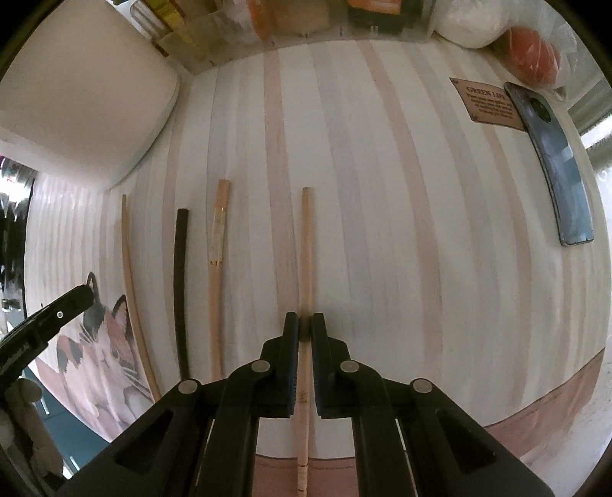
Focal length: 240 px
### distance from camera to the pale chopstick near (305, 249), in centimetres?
12.9 centimetres

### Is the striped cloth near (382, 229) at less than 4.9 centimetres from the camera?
no

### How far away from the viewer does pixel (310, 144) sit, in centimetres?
13.2 centimetres

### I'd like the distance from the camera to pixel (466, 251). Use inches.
4.5 inches

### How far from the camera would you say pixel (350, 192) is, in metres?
0.127 metres

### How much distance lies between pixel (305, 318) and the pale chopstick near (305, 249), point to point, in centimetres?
3.8 centimetres

